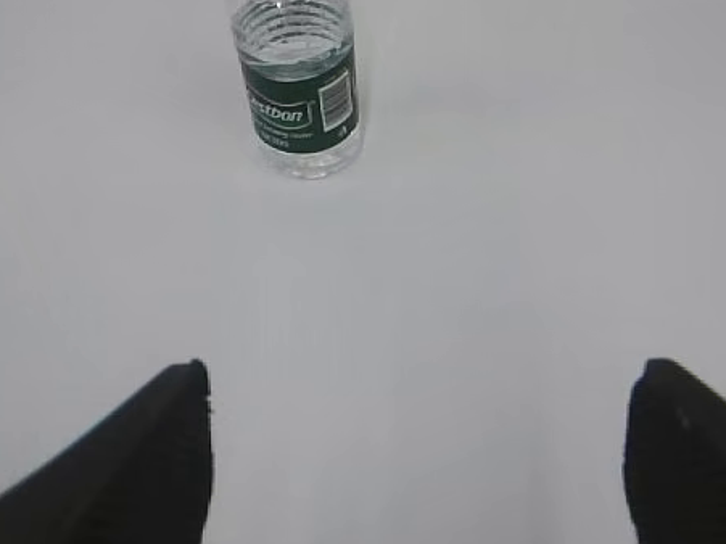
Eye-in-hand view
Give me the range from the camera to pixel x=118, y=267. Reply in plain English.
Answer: It's about 0.417 m away.
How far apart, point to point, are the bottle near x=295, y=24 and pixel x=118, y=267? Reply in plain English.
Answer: It's about 0.155 m.
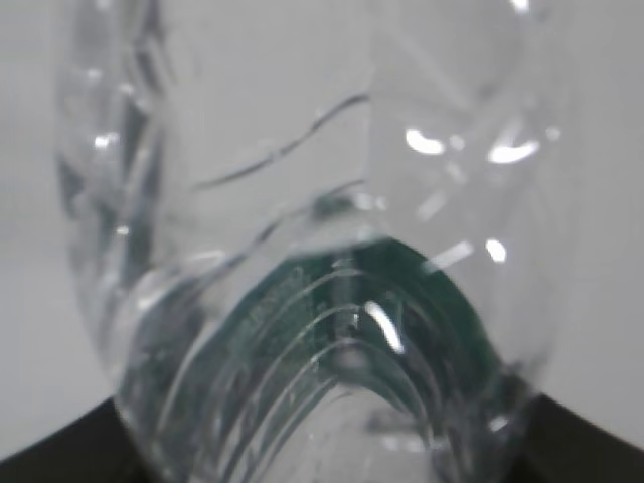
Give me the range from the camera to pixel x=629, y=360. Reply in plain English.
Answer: It's about 0.281 m away.
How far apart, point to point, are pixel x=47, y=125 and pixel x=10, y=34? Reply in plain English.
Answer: It's about 0.060 m.
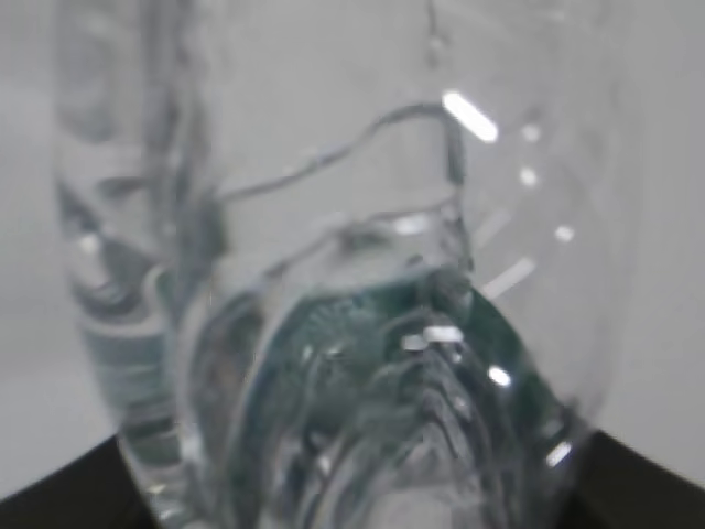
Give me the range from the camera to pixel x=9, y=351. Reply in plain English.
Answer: It's about 0.282 m away.
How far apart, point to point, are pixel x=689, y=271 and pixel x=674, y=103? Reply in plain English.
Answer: It's about 0.127 m.
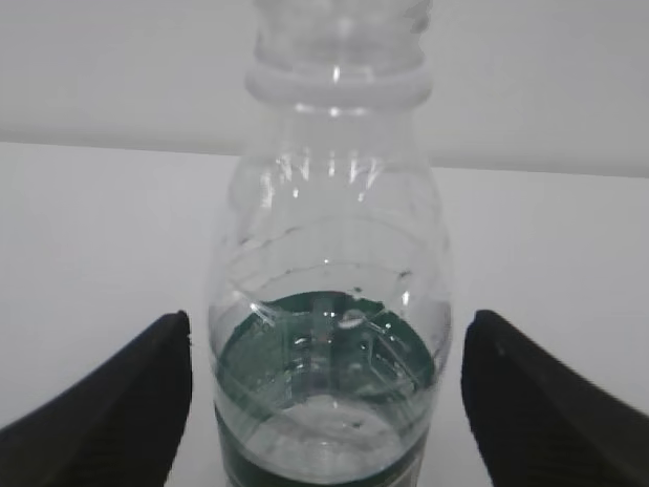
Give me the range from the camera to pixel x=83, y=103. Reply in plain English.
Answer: It's about 0.435 m away.
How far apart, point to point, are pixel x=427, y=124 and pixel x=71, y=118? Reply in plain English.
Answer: It's about 0.304 m.
